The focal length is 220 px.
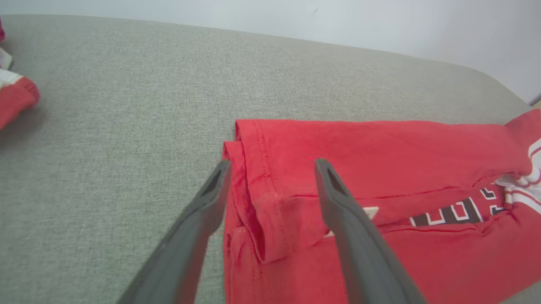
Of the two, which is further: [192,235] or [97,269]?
[97,269]

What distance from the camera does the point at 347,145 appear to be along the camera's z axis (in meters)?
0.19

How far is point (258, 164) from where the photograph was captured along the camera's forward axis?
0.16m

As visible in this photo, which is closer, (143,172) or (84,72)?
(143,172)

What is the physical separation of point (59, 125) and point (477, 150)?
382 mm

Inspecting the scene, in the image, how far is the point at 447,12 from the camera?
55.4cm

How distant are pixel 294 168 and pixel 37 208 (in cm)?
16.4

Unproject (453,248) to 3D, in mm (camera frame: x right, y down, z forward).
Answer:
(142, 75, 157)

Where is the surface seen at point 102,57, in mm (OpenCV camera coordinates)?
(-170, -96, 216)

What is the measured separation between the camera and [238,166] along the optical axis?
0.516 ft

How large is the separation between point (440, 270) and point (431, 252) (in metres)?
0.01

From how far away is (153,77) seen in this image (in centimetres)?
20.9

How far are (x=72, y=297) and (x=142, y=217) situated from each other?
1.96 inches

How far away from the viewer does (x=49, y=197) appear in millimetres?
125

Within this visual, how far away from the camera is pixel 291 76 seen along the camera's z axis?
0.858 feet

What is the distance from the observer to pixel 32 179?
0.13 meters

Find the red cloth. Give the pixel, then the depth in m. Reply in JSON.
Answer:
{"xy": [386, 168], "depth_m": 0.185}
